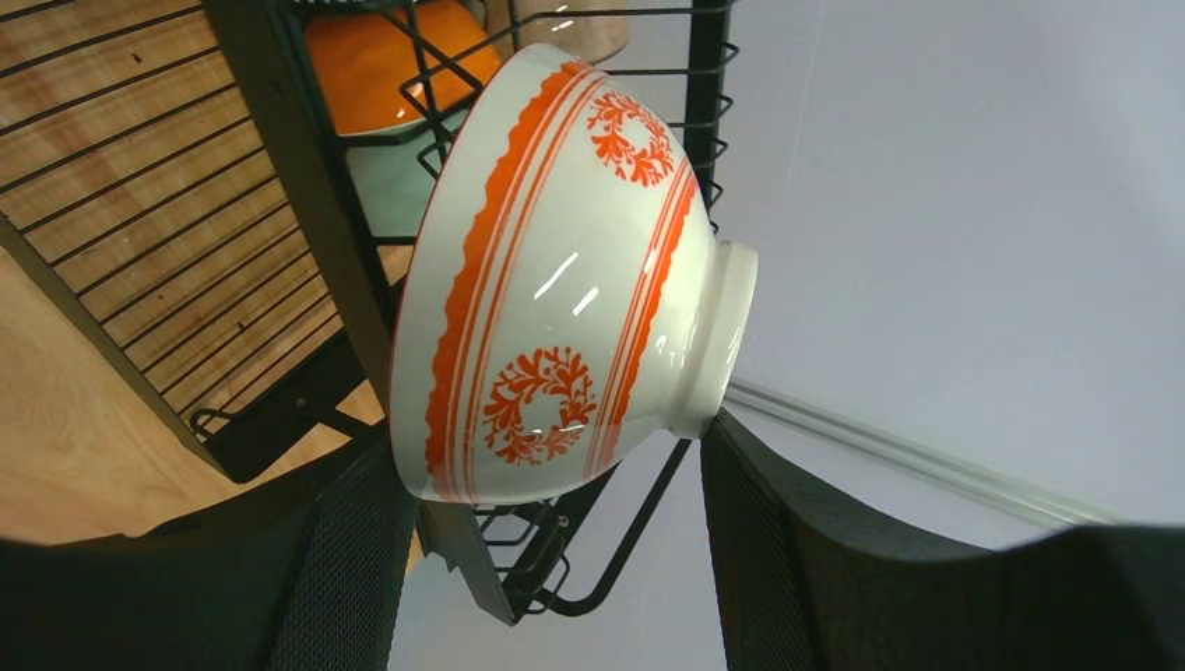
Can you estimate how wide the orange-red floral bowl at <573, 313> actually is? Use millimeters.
Close to 64 mm.
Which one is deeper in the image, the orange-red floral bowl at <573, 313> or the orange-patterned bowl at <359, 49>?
The farther one is the orange-patterned bowl.
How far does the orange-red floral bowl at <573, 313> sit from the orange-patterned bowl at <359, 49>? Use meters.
Straight line: 0.253 m.
